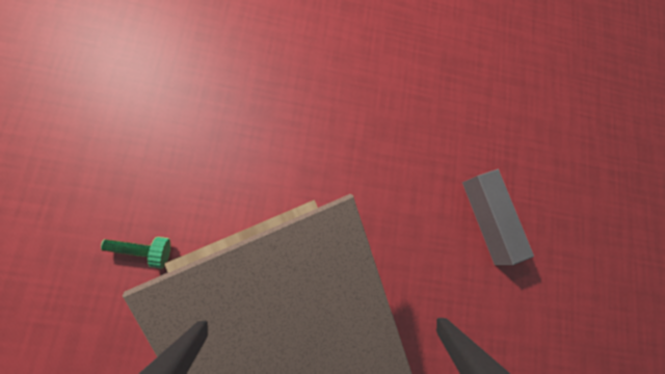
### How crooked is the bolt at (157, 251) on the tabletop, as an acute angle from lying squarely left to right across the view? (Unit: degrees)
8

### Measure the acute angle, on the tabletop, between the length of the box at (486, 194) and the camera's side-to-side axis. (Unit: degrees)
71

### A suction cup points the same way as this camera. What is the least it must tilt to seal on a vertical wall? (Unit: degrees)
75

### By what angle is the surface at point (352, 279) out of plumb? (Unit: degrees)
66

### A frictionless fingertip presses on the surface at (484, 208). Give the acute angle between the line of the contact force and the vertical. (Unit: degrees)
89

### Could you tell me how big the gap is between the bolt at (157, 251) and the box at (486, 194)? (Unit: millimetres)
216

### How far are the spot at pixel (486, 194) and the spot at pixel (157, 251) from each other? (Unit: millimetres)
224

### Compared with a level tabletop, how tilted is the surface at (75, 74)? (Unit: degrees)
0

